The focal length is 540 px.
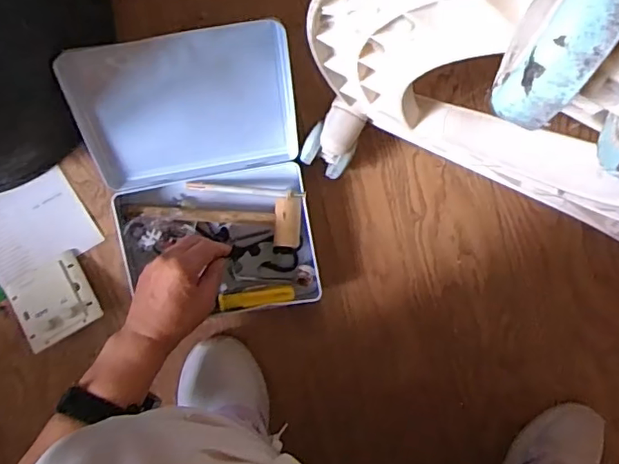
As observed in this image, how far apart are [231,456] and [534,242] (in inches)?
19.61

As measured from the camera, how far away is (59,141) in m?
0.540

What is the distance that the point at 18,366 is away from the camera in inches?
23.64

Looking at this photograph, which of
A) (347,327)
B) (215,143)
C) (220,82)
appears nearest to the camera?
(220,82)

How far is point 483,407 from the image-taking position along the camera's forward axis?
654mm

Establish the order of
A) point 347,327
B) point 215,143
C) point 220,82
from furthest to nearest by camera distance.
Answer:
1. point 347,327
2. point 215,143
3. point 220,82

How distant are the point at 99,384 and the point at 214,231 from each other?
7.92 inches

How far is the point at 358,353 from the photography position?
2.109 feet

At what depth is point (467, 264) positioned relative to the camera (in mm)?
637

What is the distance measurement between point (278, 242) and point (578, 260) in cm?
35.9

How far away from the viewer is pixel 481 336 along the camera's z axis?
0.647 metres

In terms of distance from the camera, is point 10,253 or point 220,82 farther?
point 10,253

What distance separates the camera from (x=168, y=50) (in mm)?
468

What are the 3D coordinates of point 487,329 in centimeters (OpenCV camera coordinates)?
(21.2, 11.6, 64.7)

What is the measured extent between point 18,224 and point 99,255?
0.092m

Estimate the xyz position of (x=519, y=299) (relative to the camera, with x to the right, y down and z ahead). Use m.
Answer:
(0.250, 0.080, 0.649)

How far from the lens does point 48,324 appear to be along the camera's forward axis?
1.825 feet

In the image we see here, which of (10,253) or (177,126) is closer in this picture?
(177,126)

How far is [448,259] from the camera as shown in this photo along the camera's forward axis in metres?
0.634

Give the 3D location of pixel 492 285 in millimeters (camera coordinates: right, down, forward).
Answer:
(217, 63, 644)

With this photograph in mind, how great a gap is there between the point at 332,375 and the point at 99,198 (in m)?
0.333

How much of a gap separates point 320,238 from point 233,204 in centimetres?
10.8
